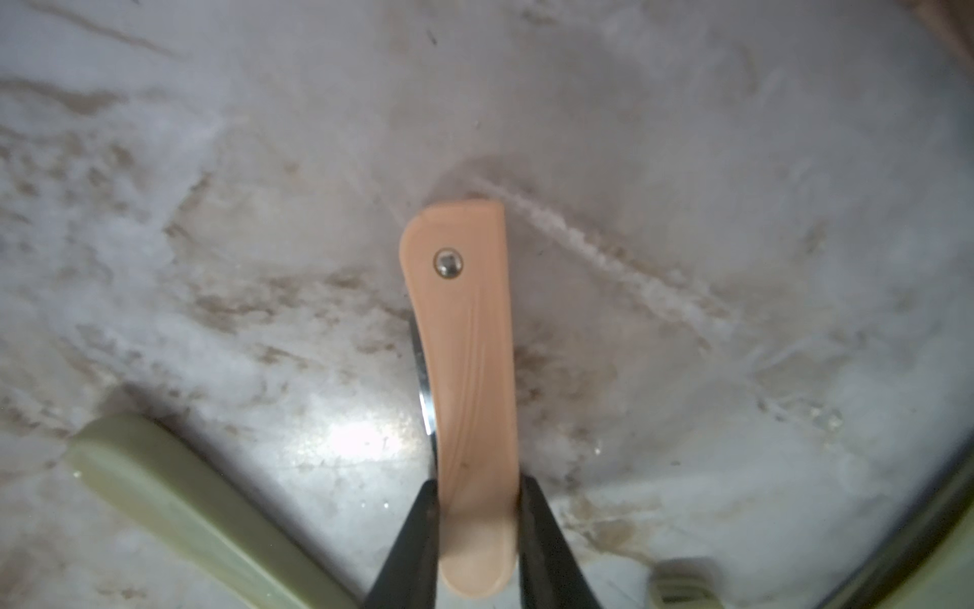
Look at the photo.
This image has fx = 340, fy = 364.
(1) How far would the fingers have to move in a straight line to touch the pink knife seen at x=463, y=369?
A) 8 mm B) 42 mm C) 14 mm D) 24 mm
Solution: B)
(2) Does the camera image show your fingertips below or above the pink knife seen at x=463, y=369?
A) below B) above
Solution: A)
